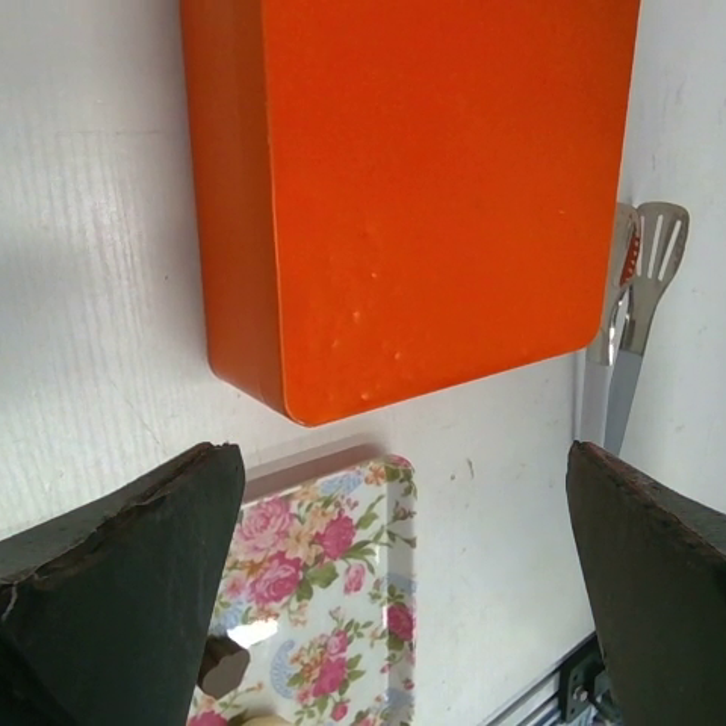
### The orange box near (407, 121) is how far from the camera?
9.8 inches.

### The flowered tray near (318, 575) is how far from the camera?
14.3 inches.

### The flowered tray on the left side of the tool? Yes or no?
Yes.

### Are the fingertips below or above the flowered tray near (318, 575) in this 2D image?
Above.

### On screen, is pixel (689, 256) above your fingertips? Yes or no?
Yes.

